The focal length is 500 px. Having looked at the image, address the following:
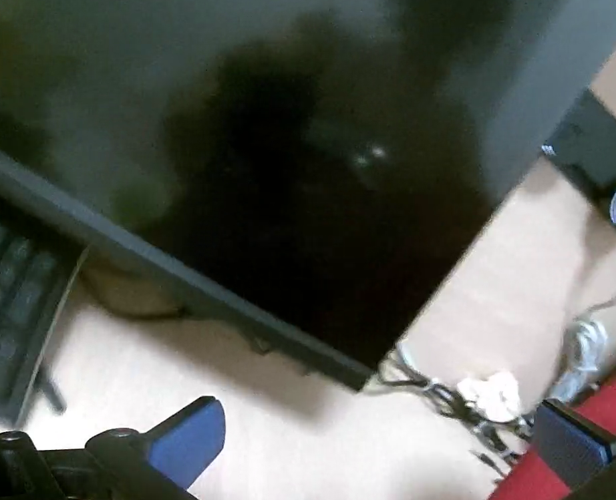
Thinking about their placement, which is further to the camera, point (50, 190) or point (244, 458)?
point (244, 458)

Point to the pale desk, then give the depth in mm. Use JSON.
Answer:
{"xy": [309, 482], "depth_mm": 330}

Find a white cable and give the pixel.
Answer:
(584, 342)

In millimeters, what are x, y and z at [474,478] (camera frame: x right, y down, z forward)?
(157, 222, 434)

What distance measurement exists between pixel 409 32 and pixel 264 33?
0.071 metres

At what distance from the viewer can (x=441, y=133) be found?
25.5 cm

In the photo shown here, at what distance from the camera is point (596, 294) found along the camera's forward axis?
1.687 ft

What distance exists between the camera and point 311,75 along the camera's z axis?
237 millimetres

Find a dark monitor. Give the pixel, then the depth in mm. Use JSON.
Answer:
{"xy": [242, 75], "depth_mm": 233}

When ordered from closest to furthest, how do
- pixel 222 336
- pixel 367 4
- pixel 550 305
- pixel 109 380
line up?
pixel 367 4, pixel 109 380, pixel 222 336, pixel 550 305

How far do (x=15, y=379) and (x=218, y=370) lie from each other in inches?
6.97

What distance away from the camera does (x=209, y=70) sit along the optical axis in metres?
0.230

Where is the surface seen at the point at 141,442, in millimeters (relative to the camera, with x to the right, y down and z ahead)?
(-36, 40, 97)

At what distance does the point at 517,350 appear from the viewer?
538 millimetres

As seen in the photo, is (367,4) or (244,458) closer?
(367,4)

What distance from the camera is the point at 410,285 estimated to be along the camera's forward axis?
0.947 feet

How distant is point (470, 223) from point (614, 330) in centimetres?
39.2

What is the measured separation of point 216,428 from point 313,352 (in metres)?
0.164

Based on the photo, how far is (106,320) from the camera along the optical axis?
32.6 centimetres

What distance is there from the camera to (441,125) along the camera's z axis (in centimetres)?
25.3
